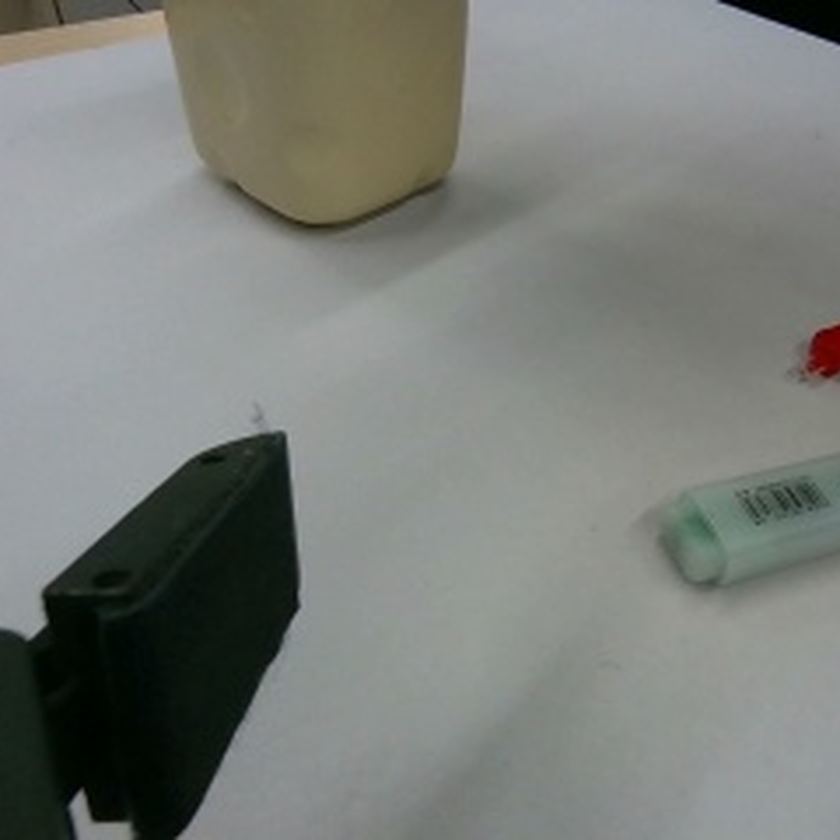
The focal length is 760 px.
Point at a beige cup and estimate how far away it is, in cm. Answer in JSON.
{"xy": [323, 78], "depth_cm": 23.4}
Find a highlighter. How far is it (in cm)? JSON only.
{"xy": [764, 519], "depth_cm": 18.5}
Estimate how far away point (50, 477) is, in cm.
18.8
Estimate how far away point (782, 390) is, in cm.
24.6
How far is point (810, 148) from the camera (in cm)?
38.6
